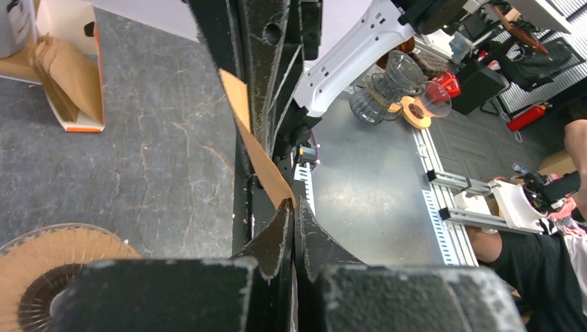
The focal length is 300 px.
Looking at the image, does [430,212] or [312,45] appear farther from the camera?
[430,212]

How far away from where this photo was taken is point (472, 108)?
320.1 cm

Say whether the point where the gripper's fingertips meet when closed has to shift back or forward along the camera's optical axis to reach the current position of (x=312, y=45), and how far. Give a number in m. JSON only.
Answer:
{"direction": "forward", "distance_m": 0.033}

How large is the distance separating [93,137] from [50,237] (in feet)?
0.83

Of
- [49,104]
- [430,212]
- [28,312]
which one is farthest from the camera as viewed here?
[430,212]

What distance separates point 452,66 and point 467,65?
0.763 feet

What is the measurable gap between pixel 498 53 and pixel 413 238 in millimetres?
3693

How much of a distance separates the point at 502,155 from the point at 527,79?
86.8 centimetres

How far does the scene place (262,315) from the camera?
4.6 centimetres

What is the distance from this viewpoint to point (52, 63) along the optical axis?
1.249 feet

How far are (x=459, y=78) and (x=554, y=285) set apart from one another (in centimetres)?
269.7

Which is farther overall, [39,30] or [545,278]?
[545,278]

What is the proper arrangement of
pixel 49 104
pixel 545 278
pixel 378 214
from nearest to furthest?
pixel 49 104 < pixel 378 214 < pixel 545 278

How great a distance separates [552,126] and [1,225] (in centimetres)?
514.9

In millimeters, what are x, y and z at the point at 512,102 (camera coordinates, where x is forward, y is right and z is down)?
(3679, 2663, -796)

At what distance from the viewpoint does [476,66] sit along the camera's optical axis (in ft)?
9.88

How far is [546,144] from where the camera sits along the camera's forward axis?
3.95 meters

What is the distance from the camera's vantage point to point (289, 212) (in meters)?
0.12

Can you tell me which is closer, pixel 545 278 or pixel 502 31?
pixel 545 278

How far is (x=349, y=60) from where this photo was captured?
1.428 ft

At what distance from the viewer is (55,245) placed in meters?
0.26

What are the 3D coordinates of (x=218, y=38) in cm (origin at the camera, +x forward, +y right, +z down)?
(13.5, -3.6, -5.8)

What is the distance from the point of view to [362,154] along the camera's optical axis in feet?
2.44

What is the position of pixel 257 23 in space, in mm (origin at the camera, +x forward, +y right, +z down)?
(130, -18, -63)

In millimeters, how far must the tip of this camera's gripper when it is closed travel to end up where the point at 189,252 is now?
352

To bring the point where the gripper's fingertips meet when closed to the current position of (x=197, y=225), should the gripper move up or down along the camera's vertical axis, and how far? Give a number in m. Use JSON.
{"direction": "down", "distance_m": 0.074}

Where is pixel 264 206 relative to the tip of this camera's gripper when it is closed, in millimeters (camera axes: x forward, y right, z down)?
(391, -60, 53)
